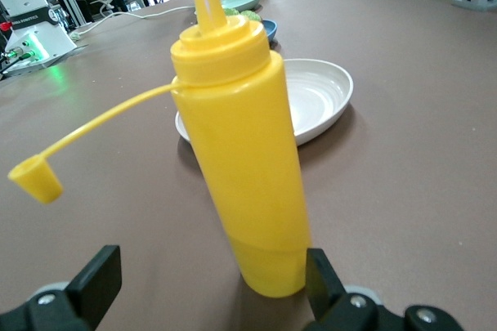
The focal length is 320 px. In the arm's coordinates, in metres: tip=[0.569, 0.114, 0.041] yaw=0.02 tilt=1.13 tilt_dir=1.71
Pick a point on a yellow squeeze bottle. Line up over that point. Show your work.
Yellow squeeze bottle: pixel (229, 92)
Going straight down, the gripper lands at: (239, 302)
Error right in the image: about 0.031 m, after correcting for the viewing angle (in raw pixels, the point is left of the landing spot)
Error up in the image: about -0.004 m
Image right, in the arm's axes = (cos(yaw), sin(yaw)) = (cos(0.02), sin(0.02)) = (1.000, 0.020)
Image up, in the arm's axes = (-sin(yaw), cos(yaw)) = (-0.020, 1.000)
Move = error right * image right + error up * image up = 0.031 * (1.000, 0.020) + (-0.004) * (-0.020, 1.000) = (0.031, -0.003) m
Goal = tip + move = (0.569, 0.114) + (0.031, -0.003) = (0.600, 0.111) m
Distance to move = sqrt(0.031^2 + (-0.003)^2) = 0.031 m
Lined up before moving (within 0.02 m)? 0.031 >= 0.02, so no
